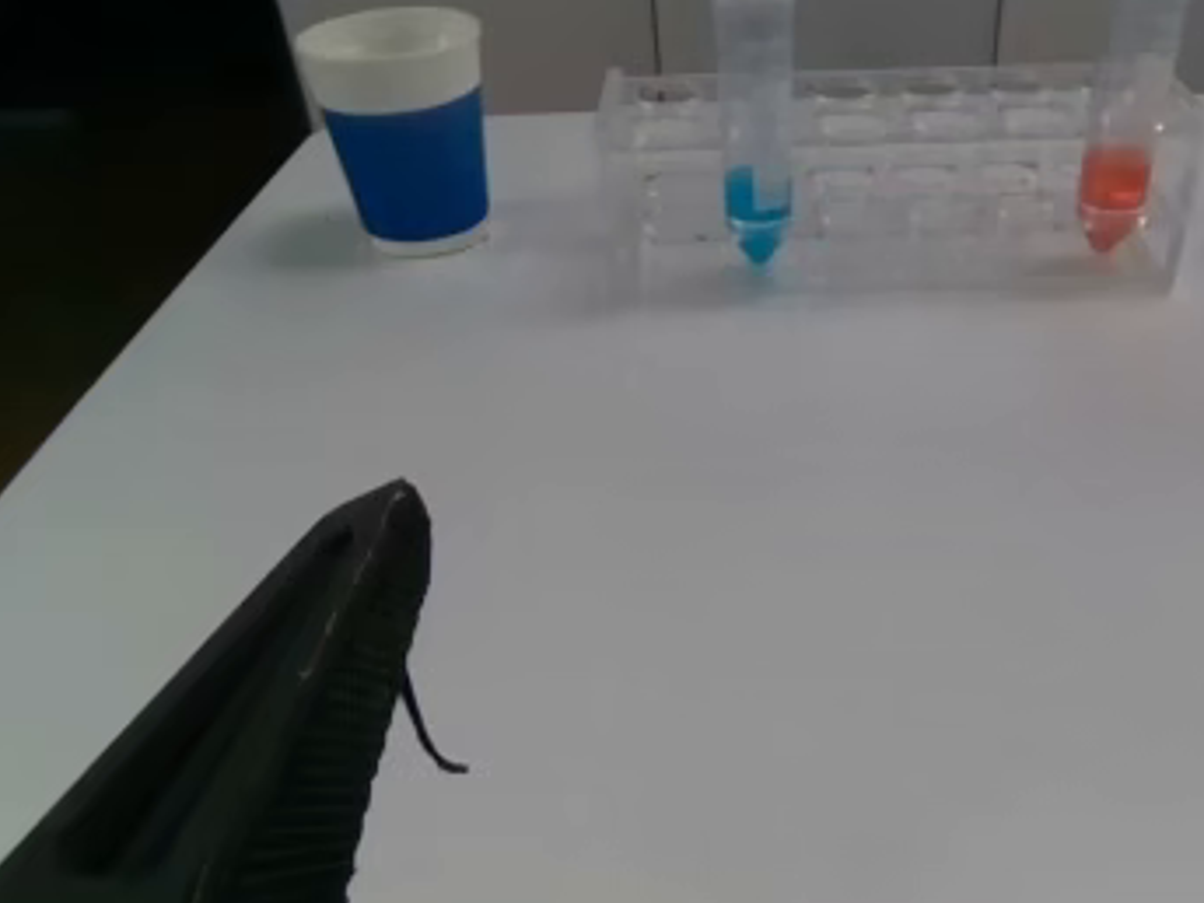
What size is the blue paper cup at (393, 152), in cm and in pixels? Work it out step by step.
Physical size ~ 10.9 cm
Opposite edges: (385, 8), (400, 253)
Apparent size = sqrt((400 - 385)**2 + (253 - 8)**2) = 245 px
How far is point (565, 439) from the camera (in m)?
0.404
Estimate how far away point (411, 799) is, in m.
0.283
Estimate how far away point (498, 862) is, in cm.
26.8
